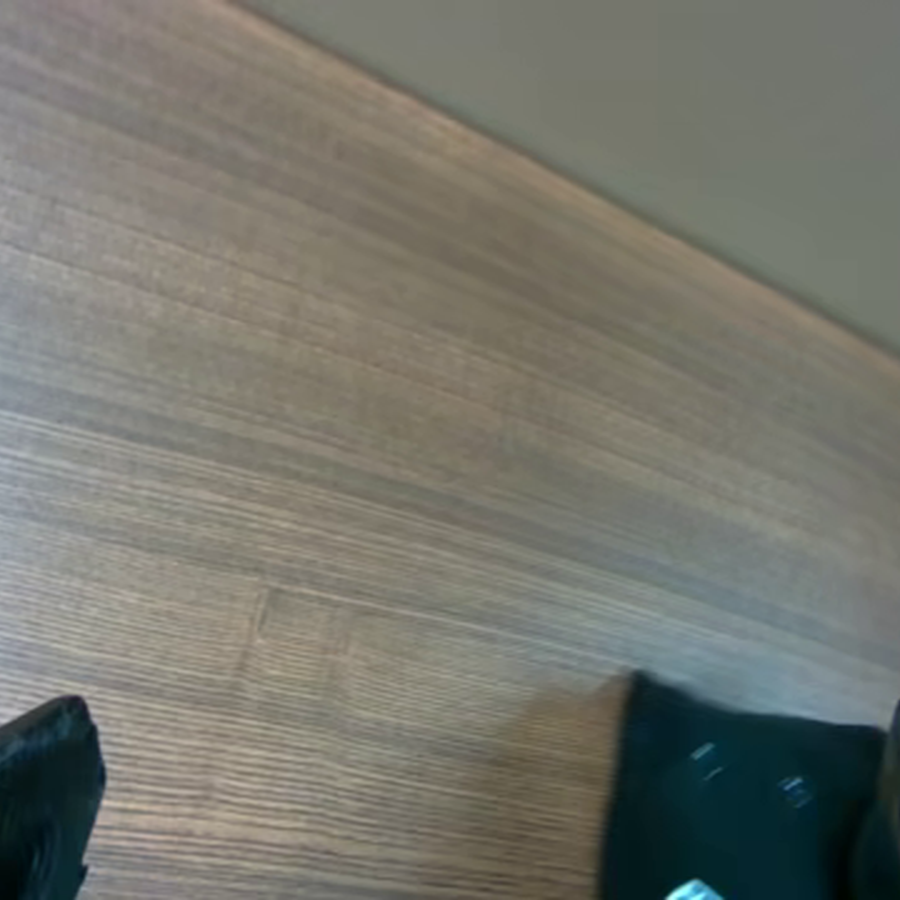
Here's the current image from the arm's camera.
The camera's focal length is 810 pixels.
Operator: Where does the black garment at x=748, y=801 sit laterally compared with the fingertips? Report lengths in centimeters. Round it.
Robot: 11 centimeters to the right.
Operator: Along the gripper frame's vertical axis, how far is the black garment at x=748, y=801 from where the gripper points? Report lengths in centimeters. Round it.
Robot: 22 centimeters down.
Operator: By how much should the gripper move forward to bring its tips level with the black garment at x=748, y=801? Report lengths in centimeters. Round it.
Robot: 18 centimeters.
